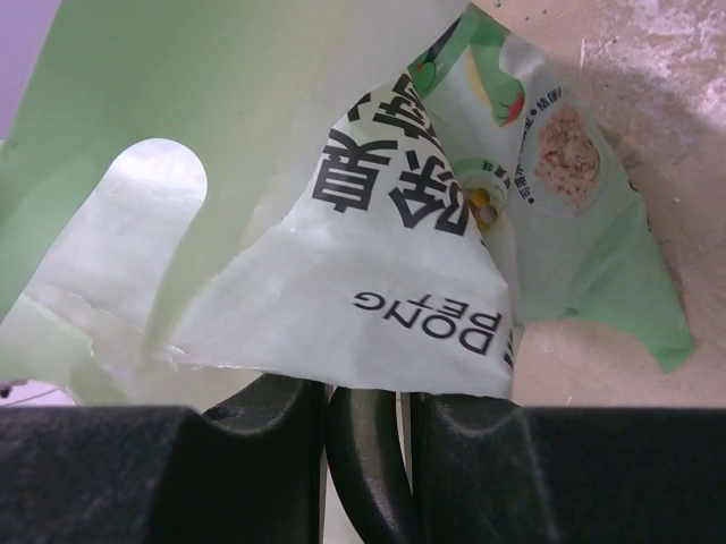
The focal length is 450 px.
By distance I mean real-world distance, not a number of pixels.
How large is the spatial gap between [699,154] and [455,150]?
0.396 ft

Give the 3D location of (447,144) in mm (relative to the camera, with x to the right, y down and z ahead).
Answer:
(29, -50, 166)

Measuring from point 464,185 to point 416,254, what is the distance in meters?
0.073

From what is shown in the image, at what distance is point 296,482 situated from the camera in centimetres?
7.2

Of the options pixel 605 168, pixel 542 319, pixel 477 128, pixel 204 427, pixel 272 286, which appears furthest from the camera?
pixel 542 319

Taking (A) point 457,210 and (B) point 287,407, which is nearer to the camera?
(B) point 287,407

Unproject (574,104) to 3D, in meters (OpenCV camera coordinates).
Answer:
(0.082, -0.069, 0.177)

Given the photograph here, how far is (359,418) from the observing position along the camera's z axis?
0.300 ft

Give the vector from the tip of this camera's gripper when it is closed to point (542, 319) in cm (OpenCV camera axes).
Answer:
(8.2, 0.3, 5.8)

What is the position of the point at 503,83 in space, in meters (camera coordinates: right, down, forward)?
(0.049, -0.071, 0.162)

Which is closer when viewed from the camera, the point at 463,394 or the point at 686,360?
the point at 463,394

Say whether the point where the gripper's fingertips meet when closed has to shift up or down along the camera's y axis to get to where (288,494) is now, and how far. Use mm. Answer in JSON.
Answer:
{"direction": "down", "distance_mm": 17}

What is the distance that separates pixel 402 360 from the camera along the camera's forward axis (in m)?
0.089

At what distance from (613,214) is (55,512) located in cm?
20.9

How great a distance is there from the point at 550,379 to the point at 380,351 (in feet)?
0.656

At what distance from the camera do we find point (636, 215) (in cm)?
19.5

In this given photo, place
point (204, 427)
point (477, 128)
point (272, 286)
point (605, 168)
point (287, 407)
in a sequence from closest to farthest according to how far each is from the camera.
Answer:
point (204, 427)
point (287, 407)
point (272, 286)
point (477, 128)
point (605, 168)

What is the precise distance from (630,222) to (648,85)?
75mm

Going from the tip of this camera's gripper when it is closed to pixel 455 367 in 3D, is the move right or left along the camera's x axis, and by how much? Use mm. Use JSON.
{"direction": "right", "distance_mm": 18}

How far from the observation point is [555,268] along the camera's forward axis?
0.193 meters

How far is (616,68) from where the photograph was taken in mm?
225

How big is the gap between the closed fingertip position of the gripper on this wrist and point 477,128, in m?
0.083

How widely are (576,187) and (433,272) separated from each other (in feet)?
0.374

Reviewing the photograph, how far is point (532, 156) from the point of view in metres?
0.173

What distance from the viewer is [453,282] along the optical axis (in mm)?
97

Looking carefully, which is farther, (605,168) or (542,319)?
(542,319)

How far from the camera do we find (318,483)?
97 millimetres
